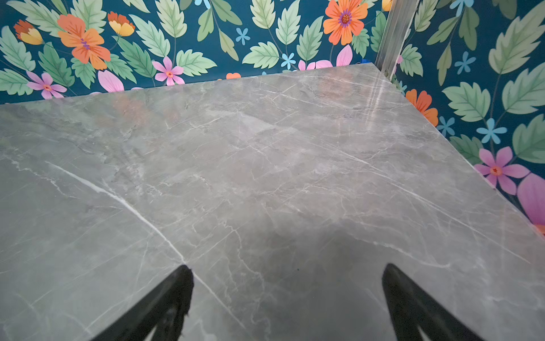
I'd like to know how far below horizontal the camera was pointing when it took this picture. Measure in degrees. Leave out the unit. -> 50
